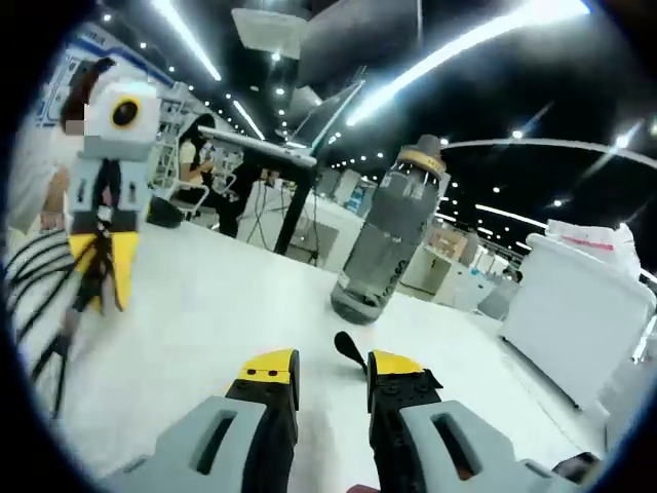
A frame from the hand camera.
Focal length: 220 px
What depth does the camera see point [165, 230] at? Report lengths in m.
About 0.243 m from the camera.
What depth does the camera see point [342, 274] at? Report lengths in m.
About 0.272 m from the camera.
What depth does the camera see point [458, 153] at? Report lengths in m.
About 3.788 m from the camera.
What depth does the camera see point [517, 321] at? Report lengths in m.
About 0.379 m from the camera.
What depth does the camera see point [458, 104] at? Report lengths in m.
About 2.361 m from the camera.
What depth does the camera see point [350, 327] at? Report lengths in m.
About 0.245 m from the camera.
